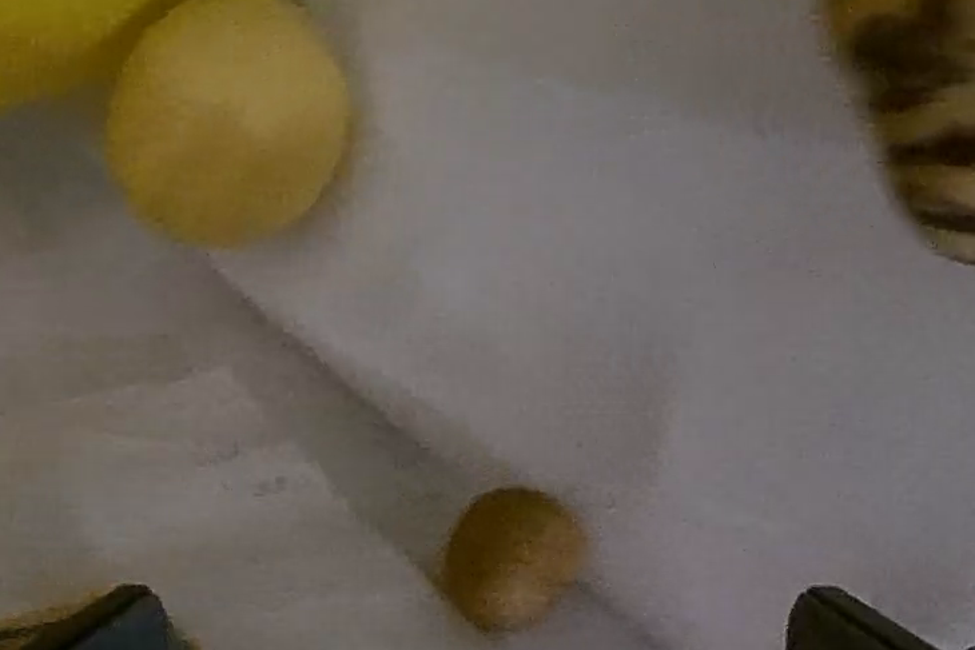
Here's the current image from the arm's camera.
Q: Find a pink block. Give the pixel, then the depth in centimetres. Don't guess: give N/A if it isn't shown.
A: N/A
